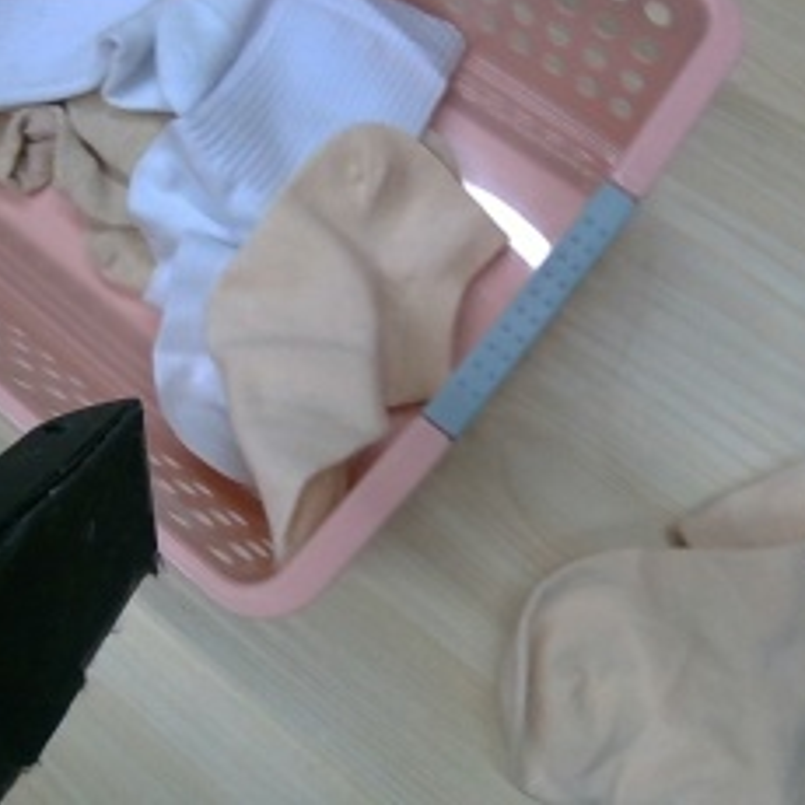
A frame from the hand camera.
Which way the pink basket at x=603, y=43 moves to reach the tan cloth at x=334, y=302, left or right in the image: left.
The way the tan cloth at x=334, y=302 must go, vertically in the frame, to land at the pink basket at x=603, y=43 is up.
